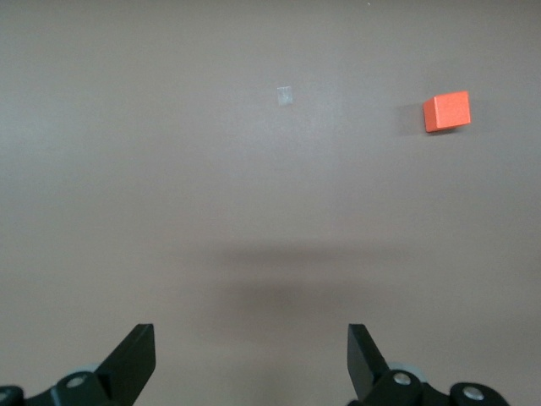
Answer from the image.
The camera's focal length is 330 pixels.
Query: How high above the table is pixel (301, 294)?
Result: Around 0.0 cm
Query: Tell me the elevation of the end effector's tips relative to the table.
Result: Around 41.2 cm
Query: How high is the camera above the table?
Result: Around 56.7 cm
